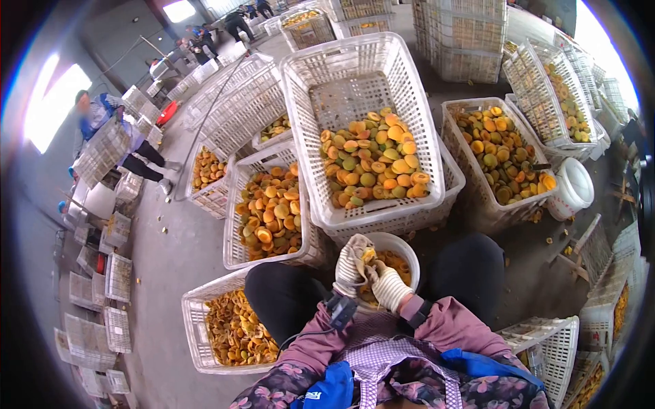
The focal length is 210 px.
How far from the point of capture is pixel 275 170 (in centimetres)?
95.5

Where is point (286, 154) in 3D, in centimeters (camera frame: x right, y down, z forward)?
(-22.9, -25.3, 91.6)

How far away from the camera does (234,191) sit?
33.76 inches

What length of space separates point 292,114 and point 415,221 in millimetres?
557

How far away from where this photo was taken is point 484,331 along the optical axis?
0.272m

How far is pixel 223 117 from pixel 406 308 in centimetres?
97.1

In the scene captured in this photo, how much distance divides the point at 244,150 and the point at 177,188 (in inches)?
42.34

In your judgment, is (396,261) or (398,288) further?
(396,261)

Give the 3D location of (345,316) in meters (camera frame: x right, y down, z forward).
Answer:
(0.016, 0.203, 0.359)

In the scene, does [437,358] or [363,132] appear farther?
[363,132]

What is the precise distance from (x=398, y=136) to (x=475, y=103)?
45.4cm

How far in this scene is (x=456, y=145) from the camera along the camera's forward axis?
0.710 meters

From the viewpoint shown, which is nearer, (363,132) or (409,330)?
(409,330)

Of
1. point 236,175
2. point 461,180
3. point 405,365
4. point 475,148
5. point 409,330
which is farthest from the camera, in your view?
point 236,175

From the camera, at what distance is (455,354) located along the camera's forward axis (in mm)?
250

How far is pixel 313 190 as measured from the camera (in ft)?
1.815

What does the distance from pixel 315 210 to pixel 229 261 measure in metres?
0.422

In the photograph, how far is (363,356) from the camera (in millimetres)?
338

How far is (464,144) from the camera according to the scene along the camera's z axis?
0.611m

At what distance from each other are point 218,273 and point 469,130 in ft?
4.628

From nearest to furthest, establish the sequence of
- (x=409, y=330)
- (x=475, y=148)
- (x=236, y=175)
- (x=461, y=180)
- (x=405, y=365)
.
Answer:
(x=405, y=365)
(x=409, y=330)
(x=461, y=180)
(x=475, y=148)
(x=236, y=175)

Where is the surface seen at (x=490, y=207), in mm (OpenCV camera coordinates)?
(495, -7, 542)

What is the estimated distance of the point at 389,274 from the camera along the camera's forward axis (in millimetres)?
412
